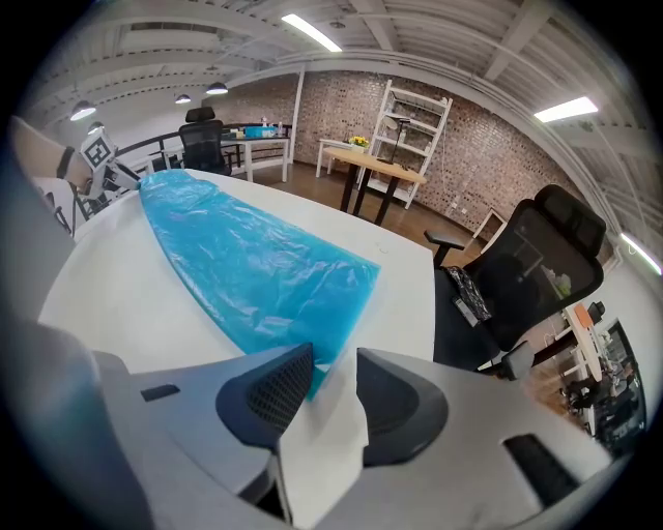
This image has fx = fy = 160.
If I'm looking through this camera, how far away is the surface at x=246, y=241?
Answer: 173 mm
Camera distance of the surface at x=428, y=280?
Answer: 186 mm
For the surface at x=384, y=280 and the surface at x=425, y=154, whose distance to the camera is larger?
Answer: the surface at x=425, y=154
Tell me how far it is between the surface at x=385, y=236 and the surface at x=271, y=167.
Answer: 3972 mm
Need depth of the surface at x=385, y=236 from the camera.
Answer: 236 mm
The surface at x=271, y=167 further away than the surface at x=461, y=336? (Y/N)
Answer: Y
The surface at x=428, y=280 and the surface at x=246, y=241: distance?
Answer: 235 mm
